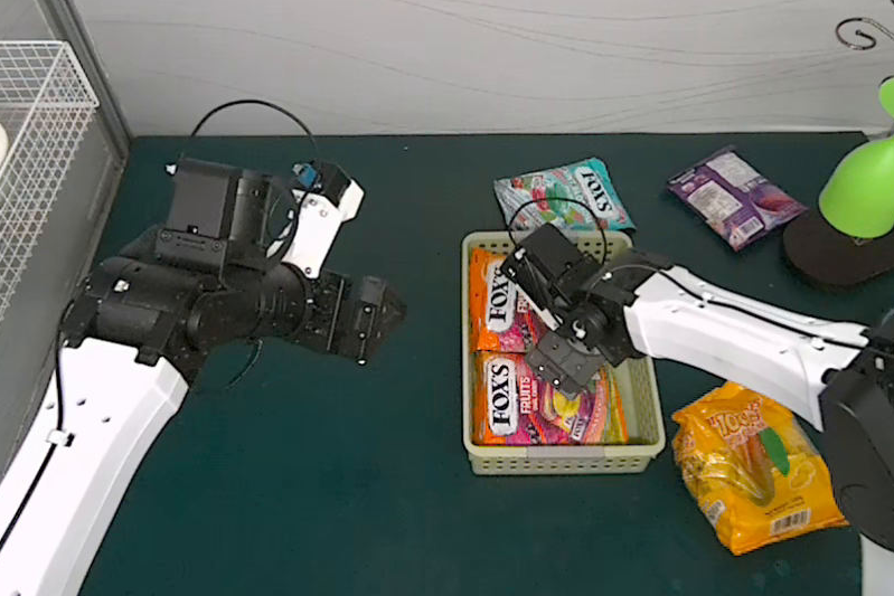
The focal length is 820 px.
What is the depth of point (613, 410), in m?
0.92
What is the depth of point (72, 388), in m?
0.47
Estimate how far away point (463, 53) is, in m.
1.16
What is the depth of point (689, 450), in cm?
88.3
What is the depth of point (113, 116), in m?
1.20
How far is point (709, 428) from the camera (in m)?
0.90
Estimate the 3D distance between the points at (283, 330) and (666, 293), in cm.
29.8
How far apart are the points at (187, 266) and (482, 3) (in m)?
0.68
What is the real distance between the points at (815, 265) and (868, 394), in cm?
62.8
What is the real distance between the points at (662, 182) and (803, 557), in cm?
52.8
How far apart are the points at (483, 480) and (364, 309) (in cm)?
34.3
